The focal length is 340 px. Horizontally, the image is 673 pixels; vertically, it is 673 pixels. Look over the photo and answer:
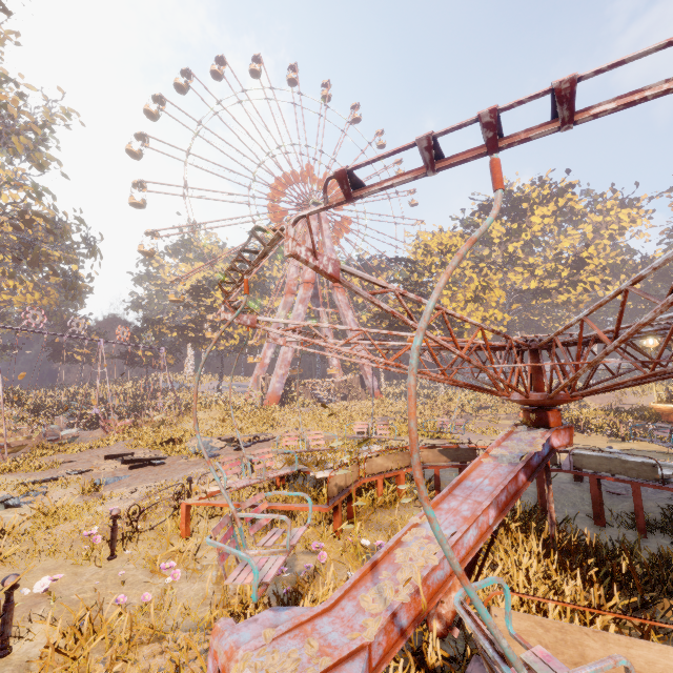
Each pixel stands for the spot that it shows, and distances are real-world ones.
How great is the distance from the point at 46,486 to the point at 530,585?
41.2 ft

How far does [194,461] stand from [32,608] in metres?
10.00

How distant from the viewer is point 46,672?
322 centimetres

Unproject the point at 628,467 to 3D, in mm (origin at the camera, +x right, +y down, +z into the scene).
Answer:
(6094, 2734, 7027)

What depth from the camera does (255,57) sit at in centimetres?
4612

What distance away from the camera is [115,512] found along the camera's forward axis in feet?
18.4

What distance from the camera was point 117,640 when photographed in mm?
3426

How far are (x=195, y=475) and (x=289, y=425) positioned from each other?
13197mm

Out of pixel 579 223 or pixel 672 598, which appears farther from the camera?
pixel 579 223

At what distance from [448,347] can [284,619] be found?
2.98m

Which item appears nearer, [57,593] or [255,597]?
[255,597]

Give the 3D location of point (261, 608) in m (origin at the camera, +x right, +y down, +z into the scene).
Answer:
(-0.90, 3.25, 4.02)

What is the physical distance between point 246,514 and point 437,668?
8.12ft

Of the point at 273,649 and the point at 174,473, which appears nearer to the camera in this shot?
the point at 273,649

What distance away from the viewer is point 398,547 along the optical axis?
362cm

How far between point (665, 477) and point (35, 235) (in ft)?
220

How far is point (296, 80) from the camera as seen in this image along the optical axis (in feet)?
159

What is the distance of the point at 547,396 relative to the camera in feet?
16.4

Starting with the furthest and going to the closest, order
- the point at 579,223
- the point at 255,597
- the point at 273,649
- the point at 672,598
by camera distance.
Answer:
the point at 579,223 → the point at 672,598 → the point at 273,649 → the point at 255,597

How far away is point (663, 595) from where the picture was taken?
399 centimetres

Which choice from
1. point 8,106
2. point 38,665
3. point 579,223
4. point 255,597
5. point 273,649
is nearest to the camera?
point 255,597

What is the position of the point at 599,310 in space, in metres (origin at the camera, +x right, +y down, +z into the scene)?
(50.83, -4.97, 64.94)

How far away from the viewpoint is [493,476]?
4.35 m
